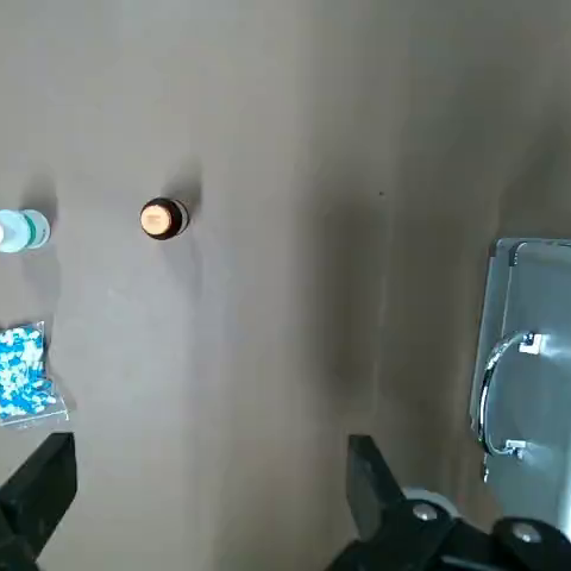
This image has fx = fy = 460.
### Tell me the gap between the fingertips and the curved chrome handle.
About 33.9 centimeters straight-line.

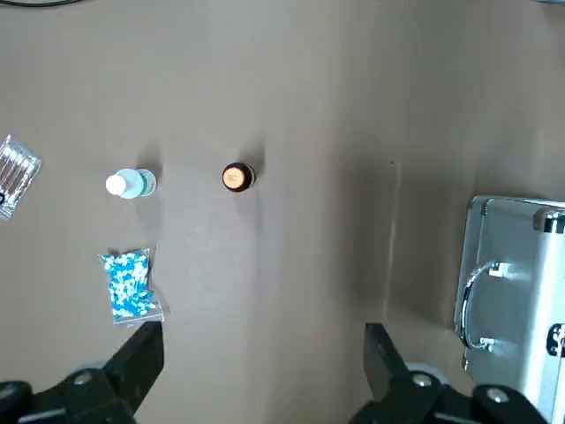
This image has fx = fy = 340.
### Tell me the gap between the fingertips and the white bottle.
About 42.0 centimeters straight-line.

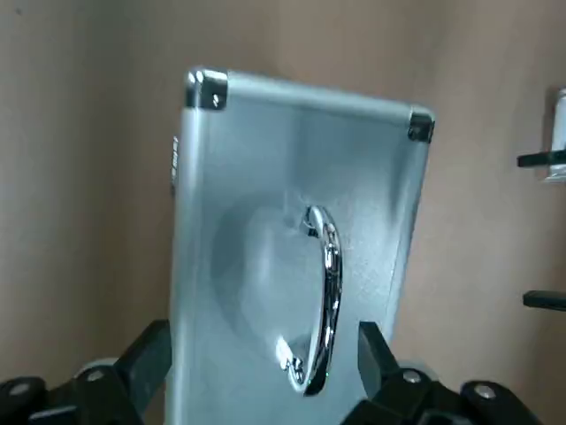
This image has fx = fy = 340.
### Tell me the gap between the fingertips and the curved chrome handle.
About 5.0 centimeters straight-line.

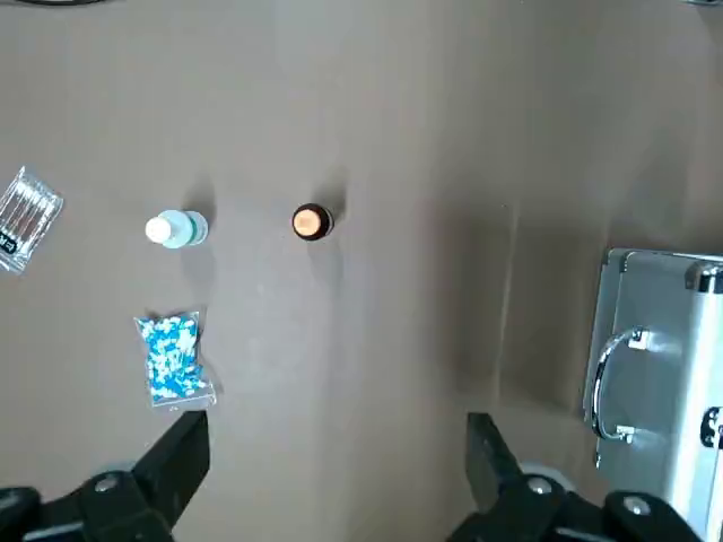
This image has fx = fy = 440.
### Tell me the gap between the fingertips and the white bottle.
About 42.5 centimeters straight-line.

